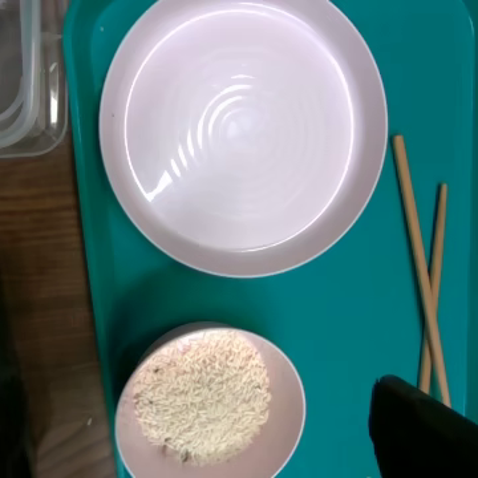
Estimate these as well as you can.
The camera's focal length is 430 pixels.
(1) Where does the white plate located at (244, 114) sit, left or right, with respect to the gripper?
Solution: right
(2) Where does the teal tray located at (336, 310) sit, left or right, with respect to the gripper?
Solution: right
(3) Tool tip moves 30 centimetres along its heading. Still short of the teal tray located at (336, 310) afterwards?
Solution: No.
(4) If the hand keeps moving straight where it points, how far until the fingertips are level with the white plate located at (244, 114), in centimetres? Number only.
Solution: 21.9
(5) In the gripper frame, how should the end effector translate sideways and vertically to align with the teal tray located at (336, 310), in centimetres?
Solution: 10.2 right / 11.7 down
